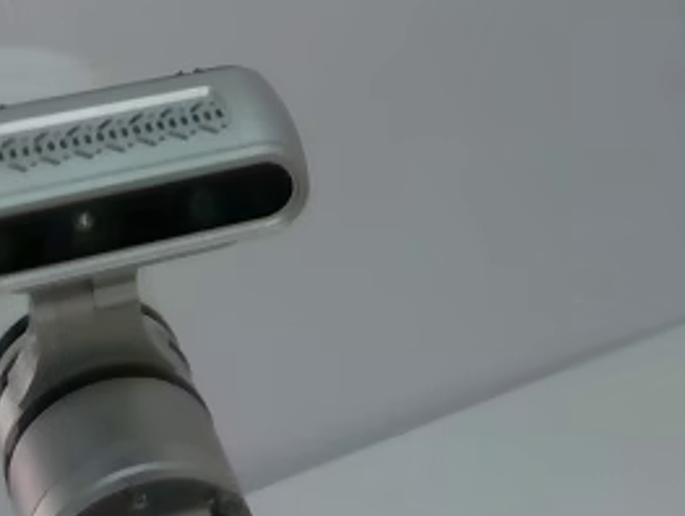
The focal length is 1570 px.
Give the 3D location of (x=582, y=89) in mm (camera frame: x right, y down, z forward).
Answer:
(148, -104, 967)

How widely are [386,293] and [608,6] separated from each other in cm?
22.3

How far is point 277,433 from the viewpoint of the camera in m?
0.955

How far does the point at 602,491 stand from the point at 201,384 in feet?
0.890

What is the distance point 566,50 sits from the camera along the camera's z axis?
0.960 m

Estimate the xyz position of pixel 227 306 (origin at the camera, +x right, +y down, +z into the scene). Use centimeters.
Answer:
(-6.8, 2.8, 93.5)

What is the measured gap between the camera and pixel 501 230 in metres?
0.968

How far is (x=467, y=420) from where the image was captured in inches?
37.03

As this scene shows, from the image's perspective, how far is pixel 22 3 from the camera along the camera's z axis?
0.878 m

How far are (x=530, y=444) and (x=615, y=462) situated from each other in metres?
0.073

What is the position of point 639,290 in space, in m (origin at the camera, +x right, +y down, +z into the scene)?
(0.189, 0.021, 0.997)

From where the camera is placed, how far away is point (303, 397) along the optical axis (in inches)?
37.60

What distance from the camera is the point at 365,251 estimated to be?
95.0 cm

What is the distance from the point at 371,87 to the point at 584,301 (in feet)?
0.640

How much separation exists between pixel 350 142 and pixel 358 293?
0.092 meters

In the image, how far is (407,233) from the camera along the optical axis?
3.131ft

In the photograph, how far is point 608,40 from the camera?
966 mm
